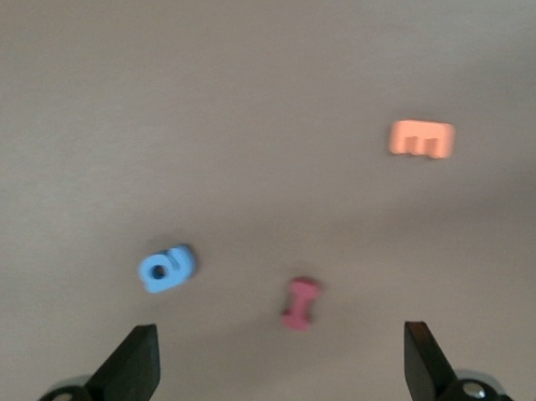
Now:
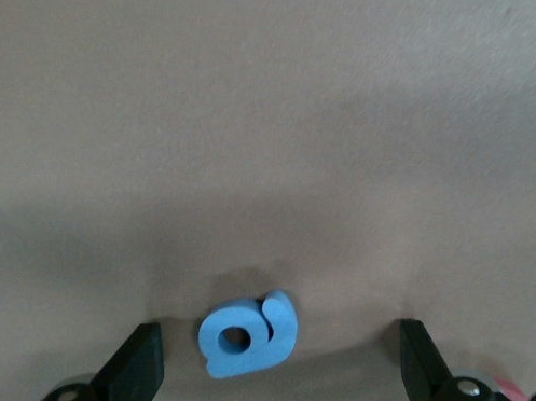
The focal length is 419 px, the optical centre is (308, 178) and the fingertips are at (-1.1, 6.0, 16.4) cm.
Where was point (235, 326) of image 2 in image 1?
[159, 264]
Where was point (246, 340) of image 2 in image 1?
[164, 272]
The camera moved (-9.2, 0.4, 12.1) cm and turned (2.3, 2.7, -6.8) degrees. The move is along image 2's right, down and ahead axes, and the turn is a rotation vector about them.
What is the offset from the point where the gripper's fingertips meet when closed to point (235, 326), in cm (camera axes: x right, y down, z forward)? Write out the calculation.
In image 1: (159, 264)
Lens distortion: small
With the camera's turn undone = (159, 264) rotated by (-2.3, -2.7, 6.8) degrees = (125, 263)
Shift in x = 125 - 235 = -110 px
Pixels from centre = 125 - 308 = -183 px
Depth = (focal length * move right - pixels from centre * move ahead) / shift = (419 * (-9.2) - (-183) * 12.1) / (-110) = (-3854.8 - (-2214.3)) / (-110) = -1640.5 / (-110) = 14.9 cm
Right of the camera = (x - centre x) * depth / focal length = (235 - 308) * 14.9 / 419 = -2.6 cm
Down from the camera = (y - centre y) * depth / focal length = (326 - 178) * 14.9 / 419 = 5.3 cm
From the fingertips = (right, down, depth) - fingertips = (-2.6, 5.3, 14.9) - (-1.1, 6.0, 16.4) = (-1.5, -0.7, -1.5) cm
Between the fingers? yes
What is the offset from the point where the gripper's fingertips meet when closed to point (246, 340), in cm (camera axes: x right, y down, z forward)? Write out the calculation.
In image 1: (164, 272)
Lens distortion: small
With the camera's turn undone = (164, 272) rotated by (-2.3, -2.7, 6.8) degrees = (129, 272)
Shift in x = 129 - 246 = -117 px
Pixels from centre = 129 - 308 = -179 px
Depth = (focal length * move right - pixels from centre * move ahead) / shift = (419 * (-9.2) - (-179) * 12.1) / (-117) = (-3854.8 - (-2165.9)) / (-117) = -1688.9 / (-117) = 14.4 cm
Right of the camera = (x - centre x) * depth / focal length = (246 - 308) * 14.4 / 419 = -2.1 cm
Down from the camera = (y - centre y) * depth / focal length = (340 - 178) * 14.4 / 419 = 5.6 cm
From the fingertips = (right, down, depth) - fingertips = (-2.1, 5.6, 14.4) - (-1.1, 6.0, 16.4) = (-1.0, -0.4, -2.0) cm
Between the fingers? yes
